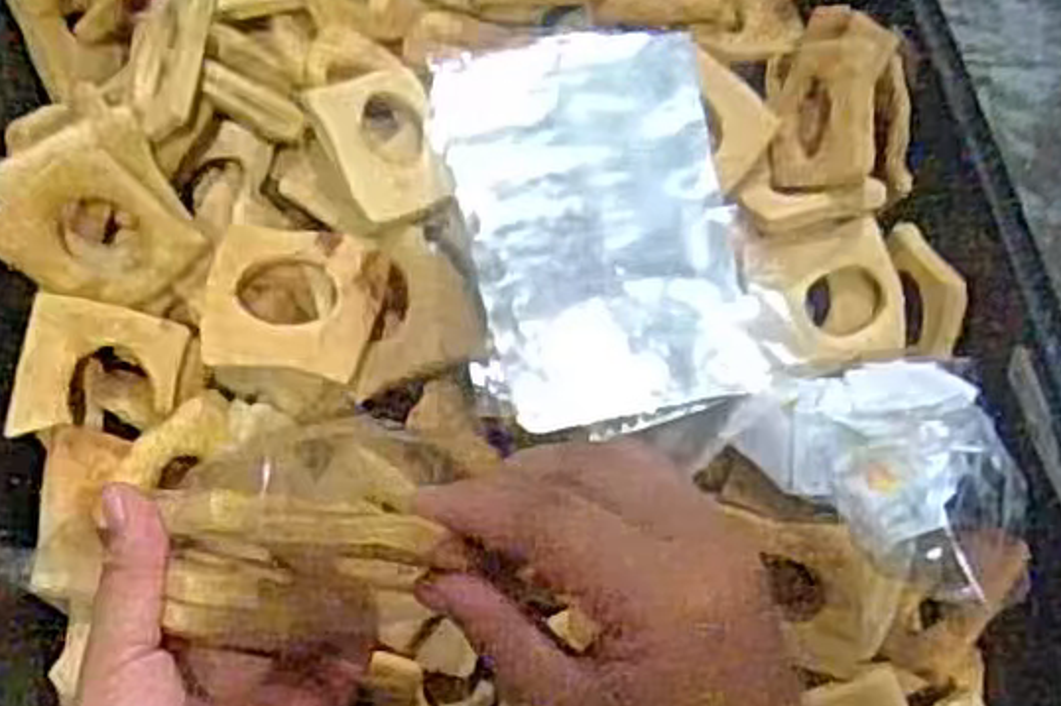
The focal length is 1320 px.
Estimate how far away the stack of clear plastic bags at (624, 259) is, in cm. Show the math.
Opposite edges: (547, 35), (645, 432)
Real span ≈ 15.9 cm
Apparent span = √((645 − 547)² + (432 − 35)²) = 409 px
Distance = focal length × real span / apparent span = 1320 × 15.9 / 409 = 51.3 cm
